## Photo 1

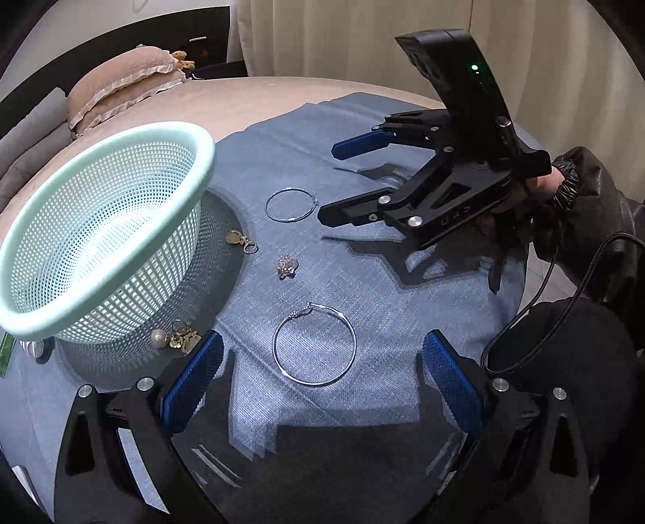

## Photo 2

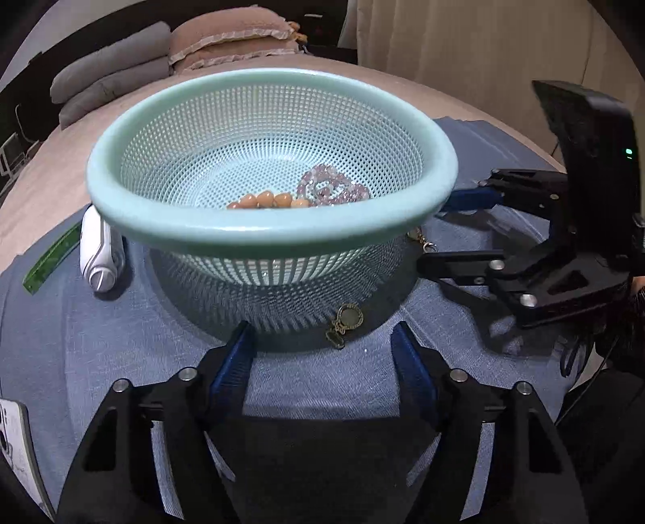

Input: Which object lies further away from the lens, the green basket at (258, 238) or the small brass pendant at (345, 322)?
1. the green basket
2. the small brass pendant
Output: 2
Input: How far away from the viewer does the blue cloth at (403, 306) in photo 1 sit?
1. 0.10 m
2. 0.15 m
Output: 2
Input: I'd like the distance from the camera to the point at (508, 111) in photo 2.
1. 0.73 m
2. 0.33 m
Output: 1
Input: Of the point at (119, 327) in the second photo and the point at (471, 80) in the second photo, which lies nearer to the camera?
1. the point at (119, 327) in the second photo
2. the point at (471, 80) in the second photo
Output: 1
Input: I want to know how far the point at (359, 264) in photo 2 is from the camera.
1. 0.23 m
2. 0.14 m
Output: 2
